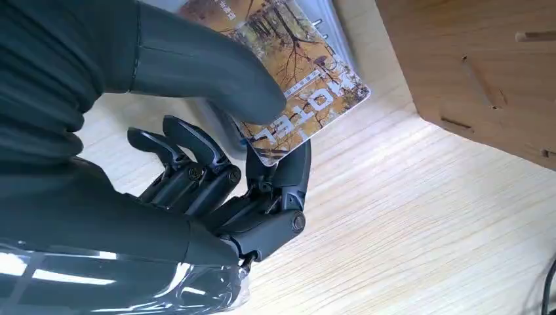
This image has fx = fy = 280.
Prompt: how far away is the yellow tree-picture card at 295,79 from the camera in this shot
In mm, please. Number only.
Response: 126

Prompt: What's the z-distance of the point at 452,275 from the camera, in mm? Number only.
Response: 267

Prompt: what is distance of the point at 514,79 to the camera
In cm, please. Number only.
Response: 10.9

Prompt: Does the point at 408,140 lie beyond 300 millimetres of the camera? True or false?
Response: false

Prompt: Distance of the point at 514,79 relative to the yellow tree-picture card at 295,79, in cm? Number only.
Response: 8.6

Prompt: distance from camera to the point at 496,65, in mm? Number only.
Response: 113

